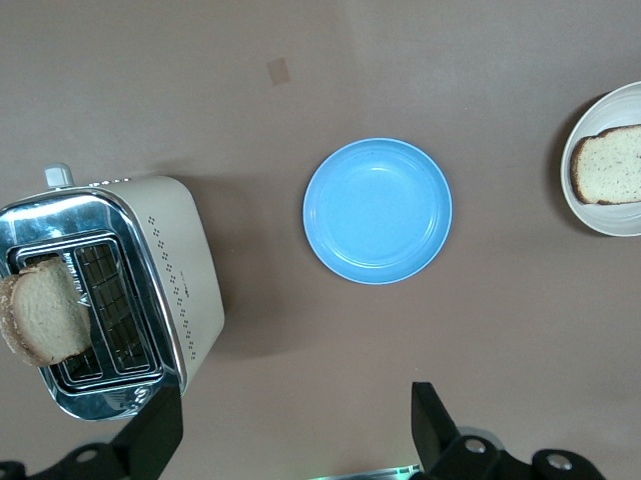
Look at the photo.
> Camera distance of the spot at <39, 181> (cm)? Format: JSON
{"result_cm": 54.1}
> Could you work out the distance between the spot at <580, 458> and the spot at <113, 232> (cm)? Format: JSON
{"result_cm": 38.5}
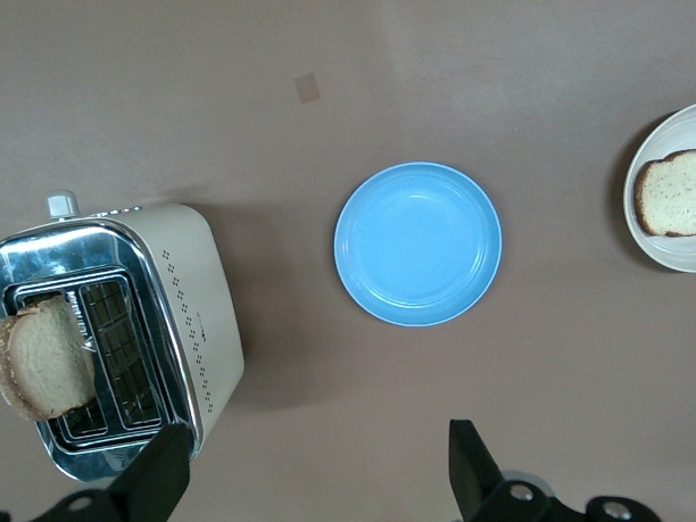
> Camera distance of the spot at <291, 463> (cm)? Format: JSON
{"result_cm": 61.7}
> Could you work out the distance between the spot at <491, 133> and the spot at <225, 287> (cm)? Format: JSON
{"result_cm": 36.8}
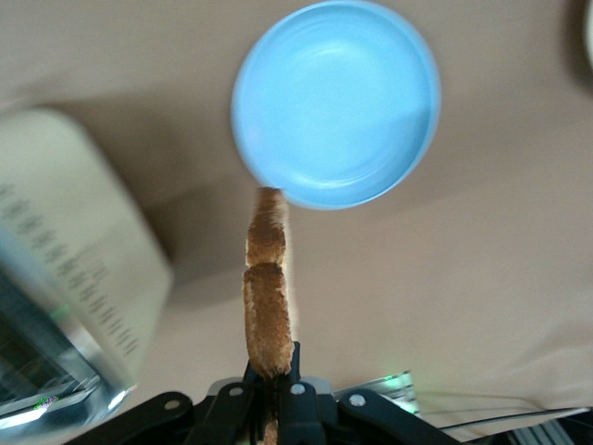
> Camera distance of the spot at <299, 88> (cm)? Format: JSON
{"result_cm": 35.4}
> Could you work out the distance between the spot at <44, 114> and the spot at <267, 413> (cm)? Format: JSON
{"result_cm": 33.9}
